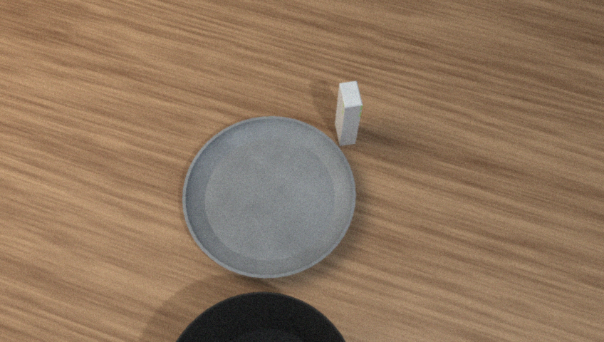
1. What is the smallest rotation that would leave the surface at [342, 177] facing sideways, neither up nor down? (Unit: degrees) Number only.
54
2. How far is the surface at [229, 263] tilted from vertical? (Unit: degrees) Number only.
49
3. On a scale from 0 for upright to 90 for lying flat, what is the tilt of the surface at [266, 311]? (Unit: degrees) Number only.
14
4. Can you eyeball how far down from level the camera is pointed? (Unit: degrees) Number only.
66
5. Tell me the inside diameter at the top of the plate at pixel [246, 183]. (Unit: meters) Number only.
0.137
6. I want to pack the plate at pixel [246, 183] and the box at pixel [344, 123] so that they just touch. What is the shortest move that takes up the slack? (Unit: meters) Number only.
0.006
